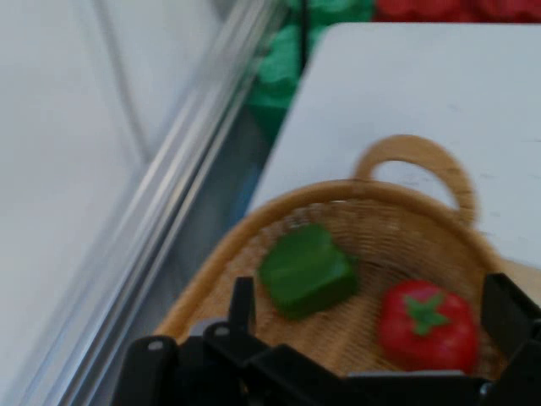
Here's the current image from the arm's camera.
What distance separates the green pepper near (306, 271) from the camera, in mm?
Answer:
The green pepper near (306, 271) sits about 418 mm away.
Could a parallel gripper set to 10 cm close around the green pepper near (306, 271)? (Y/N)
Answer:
Y.
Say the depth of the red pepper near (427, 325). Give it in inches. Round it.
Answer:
Looks like 15 in.
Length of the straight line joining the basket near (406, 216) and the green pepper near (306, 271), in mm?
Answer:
Around 98 mm.
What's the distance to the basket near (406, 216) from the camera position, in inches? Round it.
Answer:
17 in from the camera.
